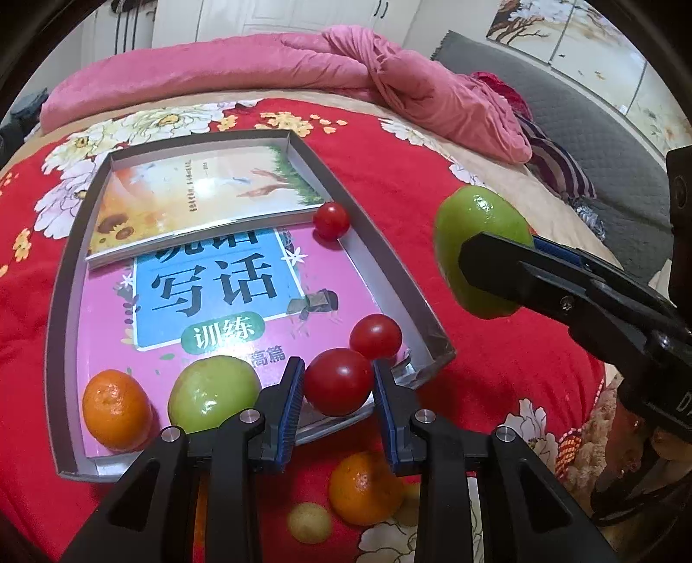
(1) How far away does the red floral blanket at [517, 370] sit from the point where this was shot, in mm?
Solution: About 182 mm.
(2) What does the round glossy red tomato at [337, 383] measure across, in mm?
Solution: 29 mm wide.
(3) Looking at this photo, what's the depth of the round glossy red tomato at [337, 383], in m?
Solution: It's about 0.100 m away.
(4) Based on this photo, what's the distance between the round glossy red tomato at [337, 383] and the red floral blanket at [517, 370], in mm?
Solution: It's about 173 mm.
